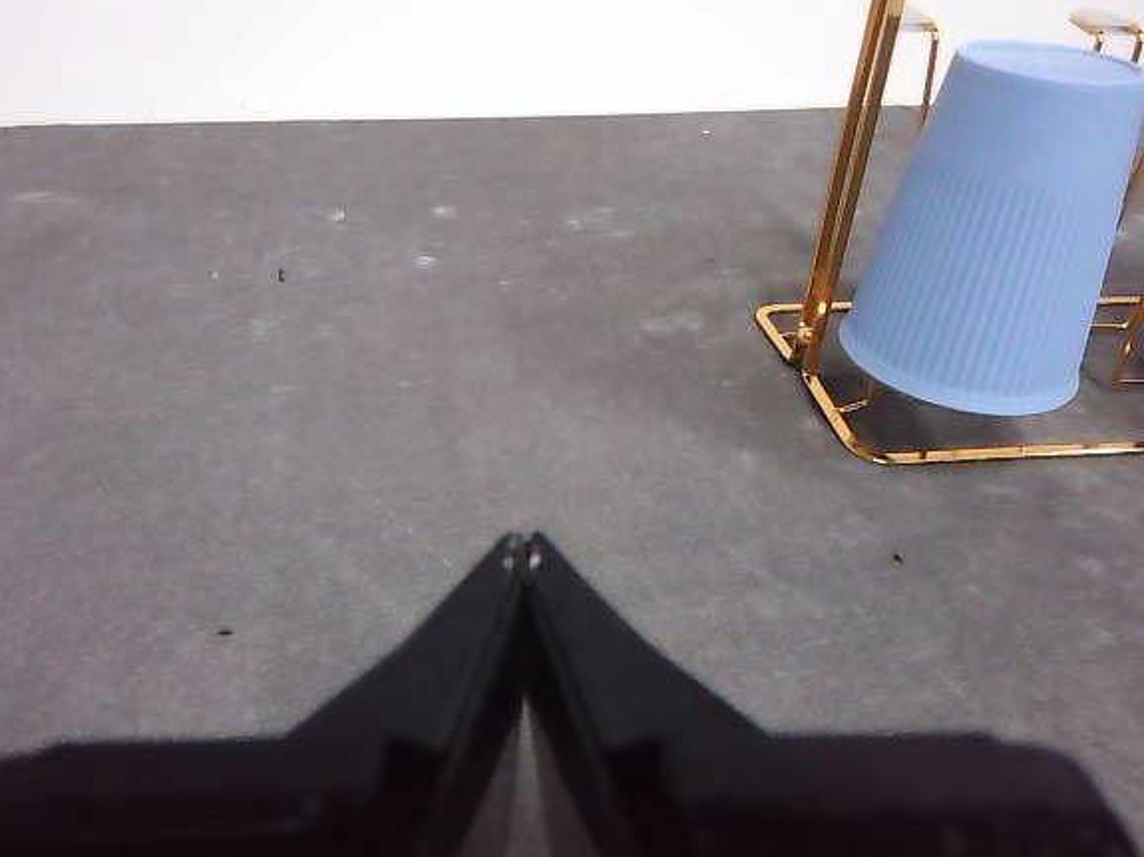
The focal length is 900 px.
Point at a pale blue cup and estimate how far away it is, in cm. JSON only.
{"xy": [973, 305], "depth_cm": 29.4}
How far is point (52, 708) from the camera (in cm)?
25.1
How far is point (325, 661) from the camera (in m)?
0.27
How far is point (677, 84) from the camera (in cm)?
73.6
